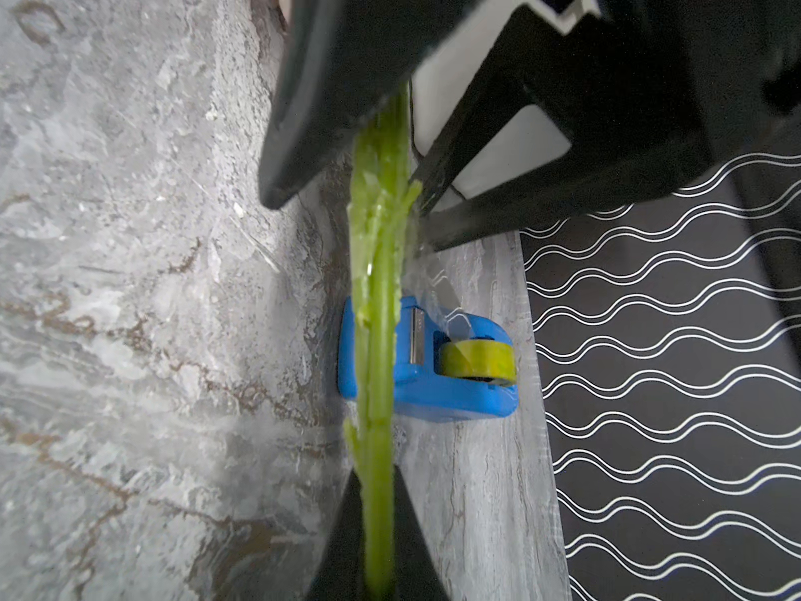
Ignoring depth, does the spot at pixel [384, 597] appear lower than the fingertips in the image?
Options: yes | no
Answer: yes
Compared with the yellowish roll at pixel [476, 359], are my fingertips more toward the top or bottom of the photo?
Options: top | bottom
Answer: bottom
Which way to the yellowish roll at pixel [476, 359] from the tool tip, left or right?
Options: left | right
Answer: right
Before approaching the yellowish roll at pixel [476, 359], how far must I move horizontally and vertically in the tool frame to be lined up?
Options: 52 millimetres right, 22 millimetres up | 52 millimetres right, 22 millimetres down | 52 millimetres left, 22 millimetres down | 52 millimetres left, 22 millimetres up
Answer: 52 millimetres right, 22 millimetres down
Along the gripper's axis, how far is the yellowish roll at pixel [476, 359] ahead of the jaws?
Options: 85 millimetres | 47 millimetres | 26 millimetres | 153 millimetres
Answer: 85 millimetres
